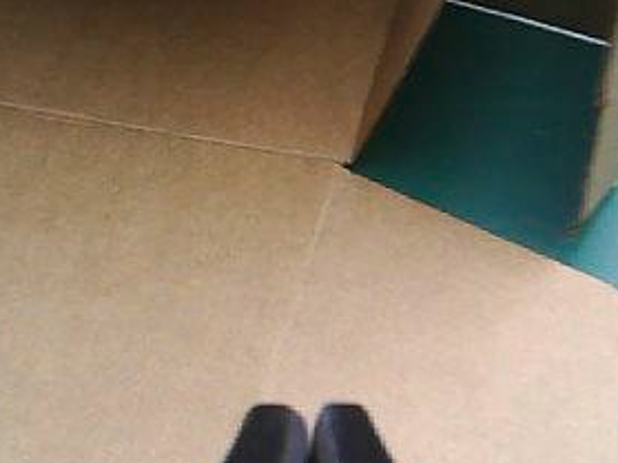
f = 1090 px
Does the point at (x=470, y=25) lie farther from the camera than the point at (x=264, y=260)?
Yes.
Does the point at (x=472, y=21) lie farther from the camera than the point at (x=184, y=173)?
Yes.
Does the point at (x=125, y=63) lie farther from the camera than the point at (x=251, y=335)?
Yes.
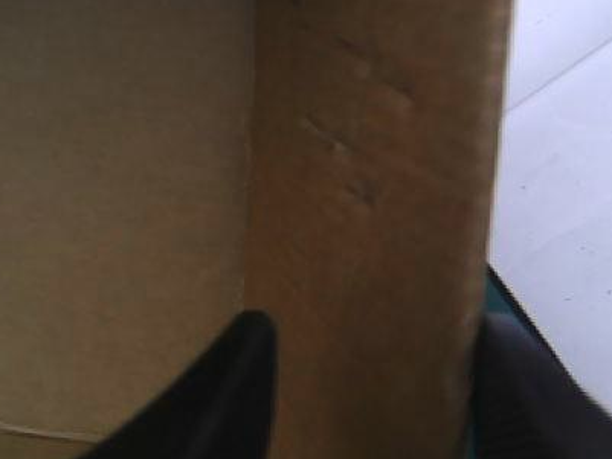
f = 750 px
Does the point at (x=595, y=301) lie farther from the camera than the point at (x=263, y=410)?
Yes.
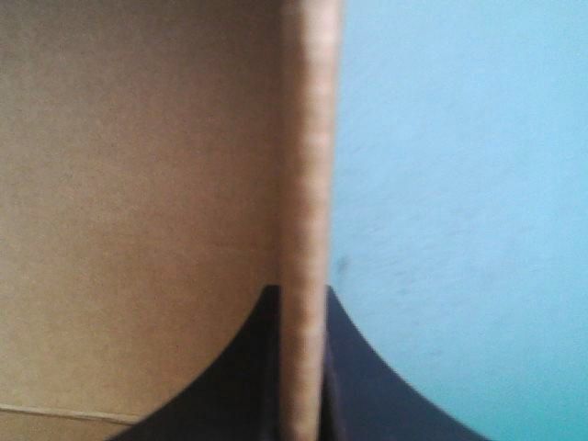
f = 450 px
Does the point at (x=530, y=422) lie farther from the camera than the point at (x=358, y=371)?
Yes.
